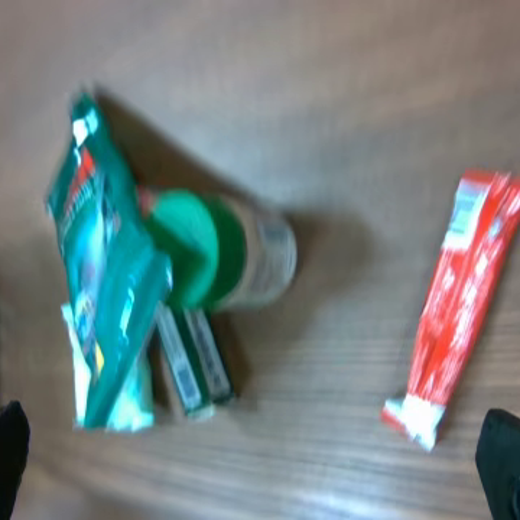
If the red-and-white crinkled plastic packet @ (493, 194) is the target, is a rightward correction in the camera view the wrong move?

no

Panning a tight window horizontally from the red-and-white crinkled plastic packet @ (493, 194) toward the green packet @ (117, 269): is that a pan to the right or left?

left

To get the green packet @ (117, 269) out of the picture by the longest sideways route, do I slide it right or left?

right

